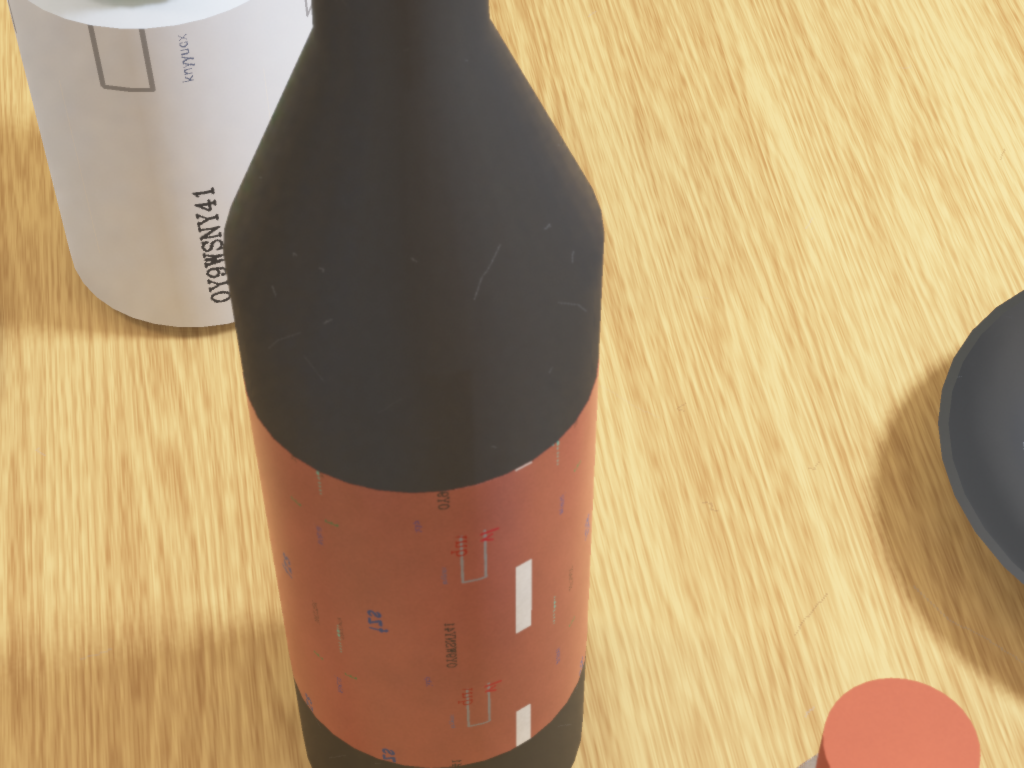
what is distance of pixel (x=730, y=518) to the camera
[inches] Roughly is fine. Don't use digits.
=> twenty-three inches
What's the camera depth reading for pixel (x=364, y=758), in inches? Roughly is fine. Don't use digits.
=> nineteen inches
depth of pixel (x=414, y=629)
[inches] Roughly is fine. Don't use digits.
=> seventeen inches
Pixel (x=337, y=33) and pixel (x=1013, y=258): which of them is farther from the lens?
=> pixel (x=1013, y=258)
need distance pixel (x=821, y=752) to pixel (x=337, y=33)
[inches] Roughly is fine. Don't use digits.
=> six inches
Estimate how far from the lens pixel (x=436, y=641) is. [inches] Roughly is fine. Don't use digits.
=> seventeen inches
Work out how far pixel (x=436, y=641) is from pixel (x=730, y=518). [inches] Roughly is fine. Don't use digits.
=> six inches
